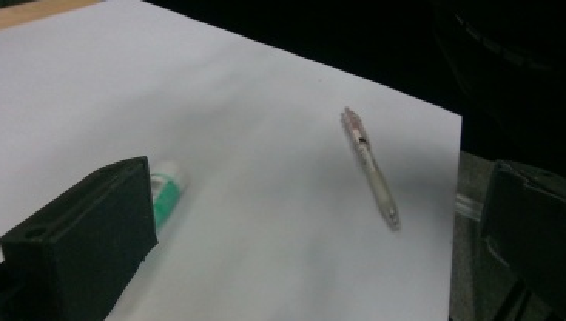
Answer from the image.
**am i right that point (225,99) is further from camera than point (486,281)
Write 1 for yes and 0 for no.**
0

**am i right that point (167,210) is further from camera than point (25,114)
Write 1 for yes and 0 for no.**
0

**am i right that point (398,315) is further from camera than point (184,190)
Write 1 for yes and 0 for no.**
0

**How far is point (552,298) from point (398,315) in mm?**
150

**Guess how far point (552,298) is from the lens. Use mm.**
68

